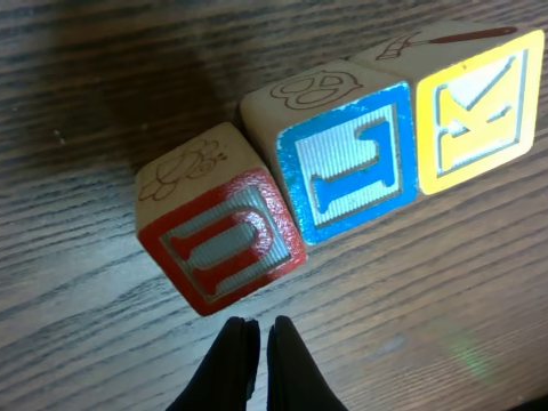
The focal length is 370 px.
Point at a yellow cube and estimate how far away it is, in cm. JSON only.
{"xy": [469, 63], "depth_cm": 7.4}
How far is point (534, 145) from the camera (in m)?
0.13
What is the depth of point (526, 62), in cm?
7.7
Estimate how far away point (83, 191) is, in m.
0.10
